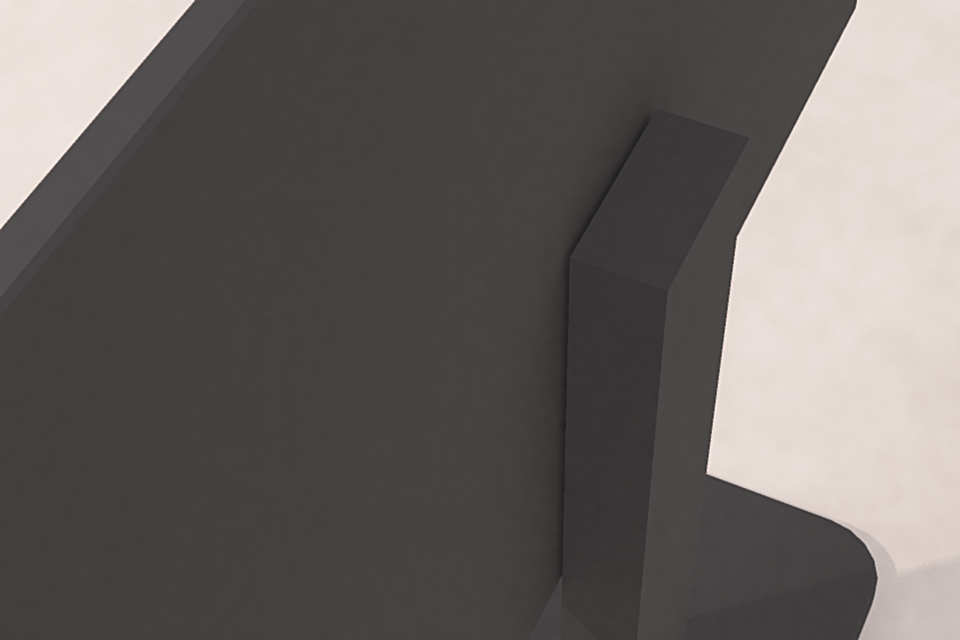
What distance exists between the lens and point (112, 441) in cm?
25.4

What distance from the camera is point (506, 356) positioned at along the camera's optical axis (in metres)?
0.422

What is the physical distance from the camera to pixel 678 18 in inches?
18.34

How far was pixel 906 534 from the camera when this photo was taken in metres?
0.716

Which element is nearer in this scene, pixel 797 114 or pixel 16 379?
pixel 16 379

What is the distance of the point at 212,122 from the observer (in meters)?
0.250

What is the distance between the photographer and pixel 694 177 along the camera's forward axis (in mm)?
455

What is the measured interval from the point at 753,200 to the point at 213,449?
0.391 metres

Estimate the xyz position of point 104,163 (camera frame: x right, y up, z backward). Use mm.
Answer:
(-47, 20, -231)

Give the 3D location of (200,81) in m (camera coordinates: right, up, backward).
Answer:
(-0.037, 0.031, -0.243)

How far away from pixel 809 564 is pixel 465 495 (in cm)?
30.1

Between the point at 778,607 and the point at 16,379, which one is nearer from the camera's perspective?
the point at 16,379

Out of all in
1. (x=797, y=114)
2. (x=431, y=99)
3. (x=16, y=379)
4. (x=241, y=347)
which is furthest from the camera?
(x=797, y=114)

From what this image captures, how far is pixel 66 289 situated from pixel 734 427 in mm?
546

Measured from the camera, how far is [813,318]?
785 millimetres

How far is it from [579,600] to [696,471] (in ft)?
0.172

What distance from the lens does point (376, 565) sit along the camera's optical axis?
0.384m

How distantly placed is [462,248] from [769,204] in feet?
1.575

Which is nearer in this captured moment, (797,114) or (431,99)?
(431,99)

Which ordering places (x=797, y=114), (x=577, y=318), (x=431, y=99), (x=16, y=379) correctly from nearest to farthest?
(x=16, y=379), (x=431, y=99), (x=577, y=318), (x=797, y=114)

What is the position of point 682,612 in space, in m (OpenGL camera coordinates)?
(0.069, -0.100, -0.630)

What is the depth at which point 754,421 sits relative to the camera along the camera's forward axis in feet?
2.467

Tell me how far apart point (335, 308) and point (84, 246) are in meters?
0.089
